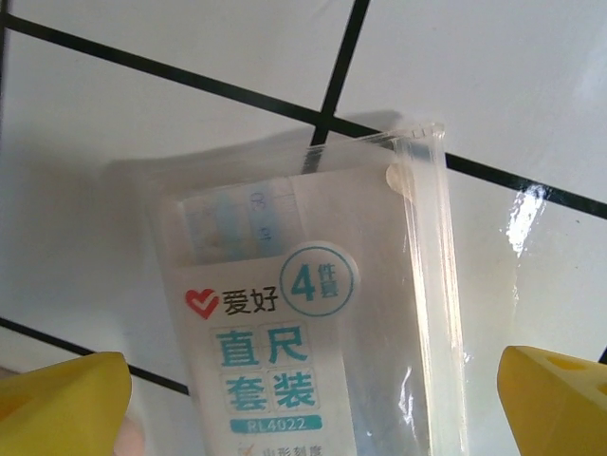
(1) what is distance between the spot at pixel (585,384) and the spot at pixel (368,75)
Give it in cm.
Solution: 8.4
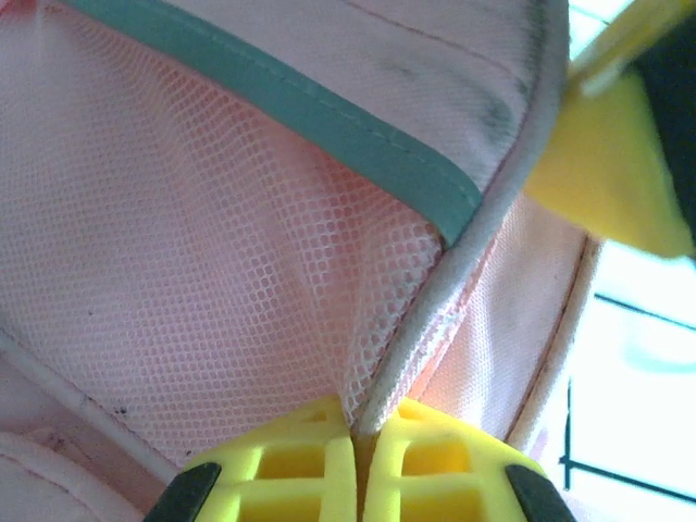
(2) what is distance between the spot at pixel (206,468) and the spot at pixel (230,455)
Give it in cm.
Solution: 0.5
